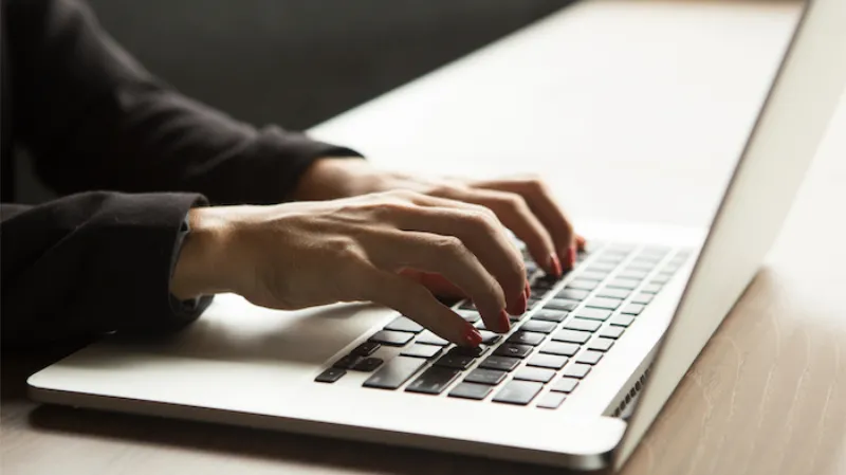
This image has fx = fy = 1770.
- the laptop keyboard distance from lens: 0.993 metres
